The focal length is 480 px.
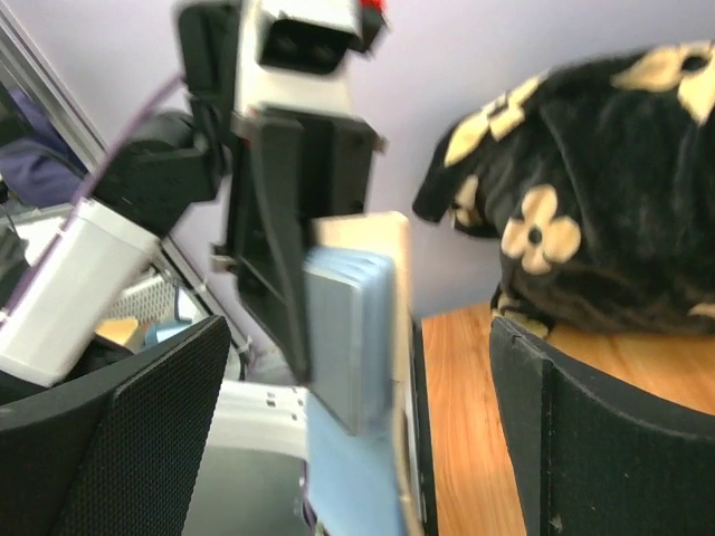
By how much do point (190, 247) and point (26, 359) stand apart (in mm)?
386

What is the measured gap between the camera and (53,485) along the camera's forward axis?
2.82 inches

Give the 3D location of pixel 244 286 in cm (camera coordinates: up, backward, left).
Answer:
(-1.0, -25.9, 6.0)

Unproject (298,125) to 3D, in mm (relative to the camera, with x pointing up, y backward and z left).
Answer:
(65, -221, 27)

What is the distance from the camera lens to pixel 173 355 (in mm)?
112

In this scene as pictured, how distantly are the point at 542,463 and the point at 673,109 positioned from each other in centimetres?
46.4

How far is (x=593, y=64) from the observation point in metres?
0.469

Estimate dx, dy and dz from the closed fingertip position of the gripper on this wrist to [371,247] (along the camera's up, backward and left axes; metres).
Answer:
(0.026, -0.033, -0.005)

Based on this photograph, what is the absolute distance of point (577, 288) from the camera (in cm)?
53.0

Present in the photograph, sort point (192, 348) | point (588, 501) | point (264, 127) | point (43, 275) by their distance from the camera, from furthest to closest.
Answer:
1. point (43, 275)
2. point (264, 127)
3. point (192, 348)
4. point (588, 501)

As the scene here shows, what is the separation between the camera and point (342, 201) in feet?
0.775

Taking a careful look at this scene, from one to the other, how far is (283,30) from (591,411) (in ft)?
0.625

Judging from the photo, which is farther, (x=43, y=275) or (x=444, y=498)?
(x=444, y=498)

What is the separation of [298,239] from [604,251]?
37.4cm

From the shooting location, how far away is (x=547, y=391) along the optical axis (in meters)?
0.098

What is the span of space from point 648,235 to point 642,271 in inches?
1.61

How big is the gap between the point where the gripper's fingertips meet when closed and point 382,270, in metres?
0.024

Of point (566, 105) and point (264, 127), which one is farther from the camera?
point (566, 105)

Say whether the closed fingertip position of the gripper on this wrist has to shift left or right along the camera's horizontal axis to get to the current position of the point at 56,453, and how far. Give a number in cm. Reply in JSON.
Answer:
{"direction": "left", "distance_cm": 4.5}

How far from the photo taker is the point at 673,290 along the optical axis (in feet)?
1.543

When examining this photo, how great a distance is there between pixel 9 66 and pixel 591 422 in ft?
2.407

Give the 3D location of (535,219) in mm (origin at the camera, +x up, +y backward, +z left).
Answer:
(53, -514, -194)

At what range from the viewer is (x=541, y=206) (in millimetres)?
504

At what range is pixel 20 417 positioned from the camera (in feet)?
0.241

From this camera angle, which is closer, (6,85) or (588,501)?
(588,501)

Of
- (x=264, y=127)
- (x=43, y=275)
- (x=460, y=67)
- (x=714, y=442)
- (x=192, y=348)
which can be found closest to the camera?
(x=714, y=442)

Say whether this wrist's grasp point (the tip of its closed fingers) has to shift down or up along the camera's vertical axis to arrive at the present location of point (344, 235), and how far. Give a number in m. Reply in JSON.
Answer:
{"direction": "up", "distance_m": 0.033}
